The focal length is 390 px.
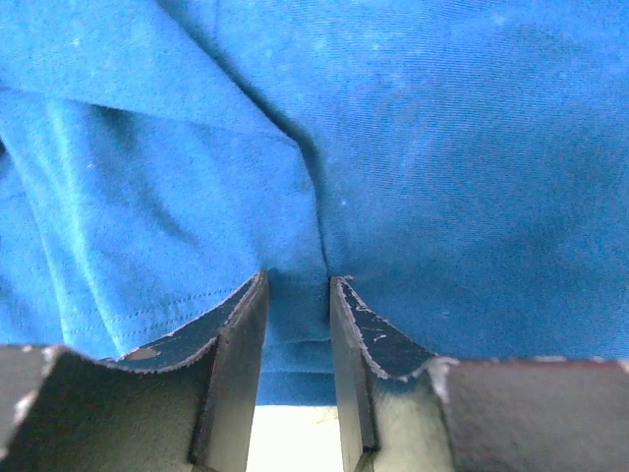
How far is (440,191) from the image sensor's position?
129 millimetres

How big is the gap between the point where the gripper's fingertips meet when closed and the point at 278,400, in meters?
0.05

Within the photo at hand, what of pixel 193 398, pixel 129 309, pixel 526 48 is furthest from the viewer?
pixel 129 309

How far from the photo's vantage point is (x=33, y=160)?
5.55 inches

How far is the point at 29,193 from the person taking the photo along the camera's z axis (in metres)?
0.15

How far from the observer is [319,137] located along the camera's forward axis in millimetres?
129

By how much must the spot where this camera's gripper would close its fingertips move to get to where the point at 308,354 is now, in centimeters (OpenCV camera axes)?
(0.4, 2.8, 0.3)

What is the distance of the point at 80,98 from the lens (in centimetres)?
12.5

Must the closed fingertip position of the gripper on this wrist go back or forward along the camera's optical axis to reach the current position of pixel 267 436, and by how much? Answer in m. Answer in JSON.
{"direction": "forward", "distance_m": 0.019}

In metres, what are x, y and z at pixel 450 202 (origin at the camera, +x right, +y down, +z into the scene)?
(0.046, -0.012, 0.129)

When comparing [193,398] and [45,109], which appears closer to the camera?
[193,398]

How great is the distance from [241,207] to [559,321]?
0.12 metres

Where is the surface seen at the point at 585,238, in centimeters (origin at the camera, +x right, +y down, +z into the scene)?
(9.3, 0.0, 13.0)

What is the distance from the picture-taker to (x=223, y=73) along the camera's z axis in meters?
0.12

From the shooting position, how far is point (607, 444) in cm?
2.9

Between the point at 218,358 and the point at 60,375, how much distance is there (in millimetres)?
46

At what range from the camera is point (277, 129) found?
0.13m

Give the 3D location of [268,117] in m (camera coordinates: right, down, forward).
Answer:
(-0.015, -0.041, 0.129)

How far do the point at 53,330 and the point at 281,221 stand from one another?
110mm

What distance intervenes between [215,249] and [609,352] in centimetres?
14.5

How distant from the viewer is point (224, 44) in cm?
12.5

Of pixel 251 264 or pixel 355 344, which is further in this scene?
pixel 251 264

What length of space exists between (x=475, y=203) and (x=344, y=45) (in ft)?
0.22

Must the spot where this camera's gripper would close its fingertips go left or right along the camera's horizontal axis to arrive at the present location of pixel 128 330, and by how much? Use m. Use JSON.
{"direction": "left", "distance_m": 0.062}

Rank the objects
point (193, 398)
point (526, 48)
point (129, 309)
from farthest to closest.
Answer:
point (129, 309) > point (526, 48) > point (193, 398)

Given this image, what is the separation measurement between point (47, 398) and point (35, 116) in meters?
0.14
